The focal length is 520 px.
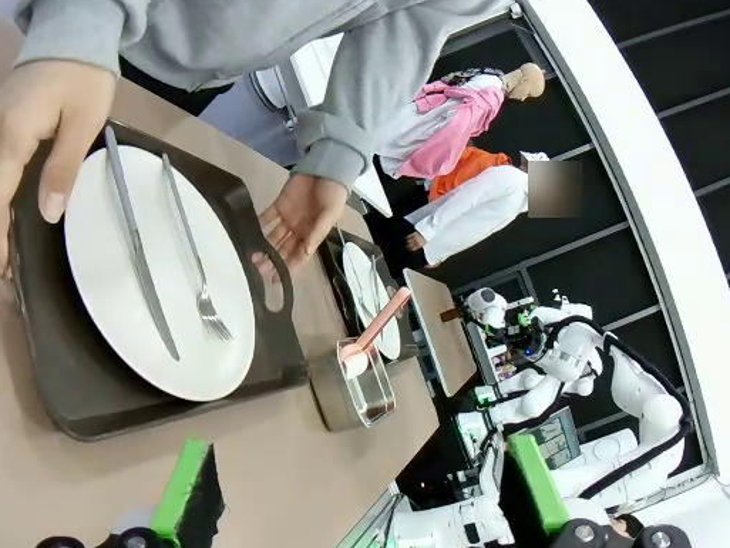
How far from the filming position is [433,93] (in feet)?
8.042

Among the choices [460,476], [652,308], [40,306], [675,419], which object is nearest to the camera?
[40,306]

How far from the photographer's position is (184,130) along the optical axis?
0.633 m

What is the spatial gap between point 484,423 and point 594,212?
125.84 inches

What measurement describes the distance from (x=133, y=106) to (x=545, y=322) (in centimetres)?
115.4

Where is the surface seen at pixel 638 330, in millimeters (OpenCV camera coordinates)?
(2576, 503, 4387)

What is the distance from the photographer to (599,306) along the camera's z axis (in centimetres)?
457.4

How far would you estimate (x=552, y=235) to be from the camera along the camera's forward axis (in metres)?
4.774

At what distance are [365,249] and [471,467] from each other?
1387 millimetres

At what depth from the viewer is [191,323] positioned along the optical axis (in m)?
0.473

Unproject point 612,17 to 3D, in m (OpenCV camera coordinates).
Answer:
(2.443, -2.567, 4.288)

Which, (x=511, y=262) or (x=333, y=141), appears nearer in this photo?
(x=333, y=141)

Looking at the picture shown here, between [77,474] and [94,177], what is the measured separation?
0.855 ft

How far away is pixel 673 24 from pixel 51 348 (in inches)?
219.33

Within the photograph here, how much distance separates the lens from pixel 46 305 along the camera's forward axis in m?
0.326

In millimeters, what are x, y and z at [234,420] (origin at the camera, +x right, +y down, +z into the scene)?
(-132, 147, 495)

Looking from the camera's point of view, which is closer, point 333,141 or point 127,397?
point 127,397

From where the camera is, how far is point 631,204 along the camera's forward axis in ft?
14.302

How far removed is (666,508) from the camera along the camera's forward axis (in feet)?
11.583

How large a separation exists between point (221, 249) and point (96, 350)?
0.743 ft

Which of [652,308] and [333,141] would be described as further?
[652,308]

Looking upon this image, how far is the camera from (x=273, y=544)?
1.506ft

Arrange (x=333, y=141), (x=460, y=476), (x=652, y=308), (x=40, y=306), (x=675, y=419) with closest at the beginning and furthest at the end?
(x=40, y=306) → (x=333, y=141) → (x=675, y=419) → (x=460, y=476) → (x=652, y=308)
